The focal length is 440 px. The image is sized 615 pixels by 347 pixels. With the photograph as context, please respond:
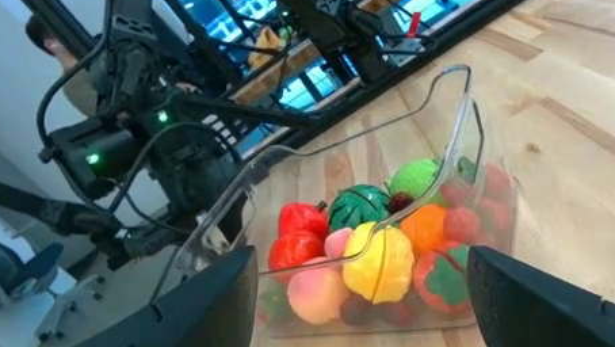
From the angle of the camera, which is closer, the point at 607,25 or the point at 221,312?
the point at 221,312

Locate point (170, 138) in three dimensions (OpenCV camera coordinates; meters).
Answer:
(-0.145, -0.036, 0.479)

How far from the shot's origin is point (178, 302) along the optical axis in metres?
0.07

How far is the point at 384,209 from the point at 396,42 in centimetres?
47.0

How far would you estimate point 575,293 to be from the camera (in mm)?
75

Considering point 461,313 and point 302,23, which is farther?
point 302,23

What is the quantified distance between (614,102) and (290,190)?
0.41 m

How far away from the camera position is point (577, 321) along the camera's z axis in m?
0.07

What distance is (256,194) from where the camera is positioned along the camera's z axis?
2.339 ft

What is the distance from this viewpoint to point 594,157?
0.32m

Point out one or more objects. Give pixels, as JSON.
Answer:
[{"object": "tupperware", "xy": [362, 218]}]

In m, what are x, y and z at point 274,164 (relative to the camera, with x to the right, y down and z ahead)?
(-0.057, -0.015, 0.779)

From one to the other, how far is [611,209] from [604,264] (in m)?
0.05

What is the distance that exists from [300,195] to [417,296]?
33.4 cm

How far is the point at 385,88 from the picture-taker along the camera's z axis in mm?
727

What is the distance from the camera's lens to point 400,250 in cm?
28.8

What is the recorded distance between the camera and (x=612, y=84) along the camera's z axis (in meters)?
0.37

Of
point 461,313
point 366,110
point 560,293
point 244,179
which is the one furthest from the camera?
point 366,110
